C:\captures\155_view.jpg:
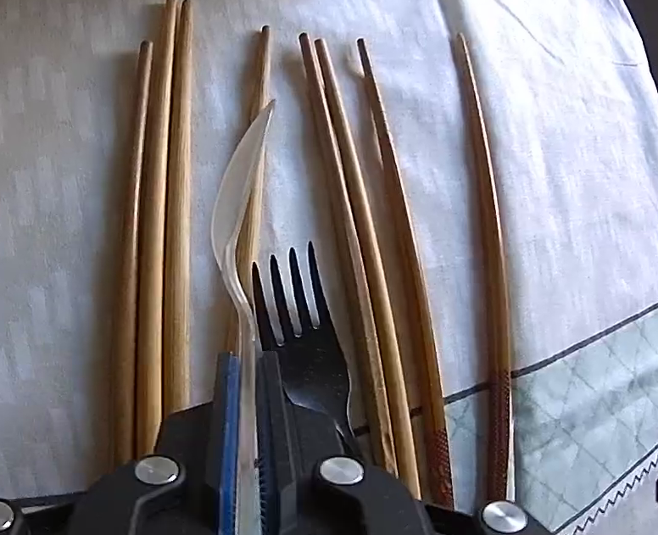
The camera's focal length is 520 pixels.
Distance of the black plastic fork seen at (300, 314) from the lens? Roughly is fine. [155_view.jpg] about 163 millimetres
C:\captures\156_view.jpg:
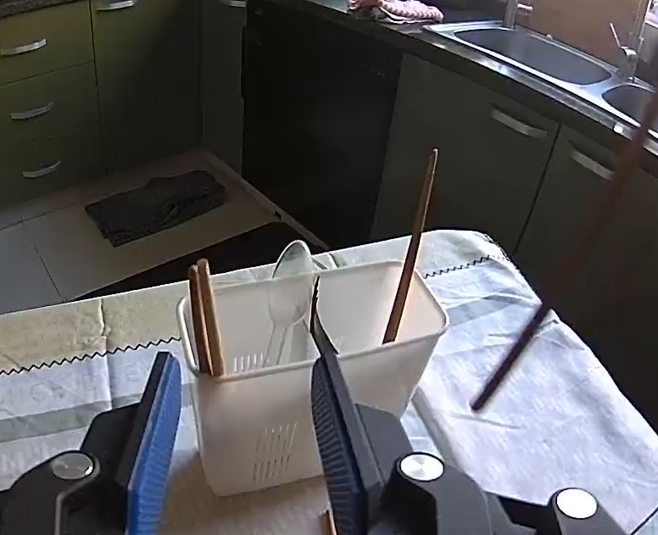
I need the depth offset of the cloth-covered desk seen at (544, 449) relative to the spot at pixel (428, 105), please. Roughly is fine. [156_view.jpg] about -693 millimetres
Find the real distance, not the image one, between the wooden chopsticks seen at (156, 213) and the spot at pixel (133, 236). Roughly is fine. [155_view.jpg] about 10 millimetres
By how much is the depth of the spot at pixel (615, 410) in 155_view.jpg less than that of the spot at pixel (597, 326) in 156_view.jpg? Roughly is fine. 730 millimetres
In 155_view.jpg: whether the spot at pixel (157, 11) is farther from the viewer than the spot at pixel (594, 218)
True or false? false
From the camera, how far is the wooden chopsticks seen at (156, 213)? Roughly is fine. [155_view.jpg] about 144 millimetres
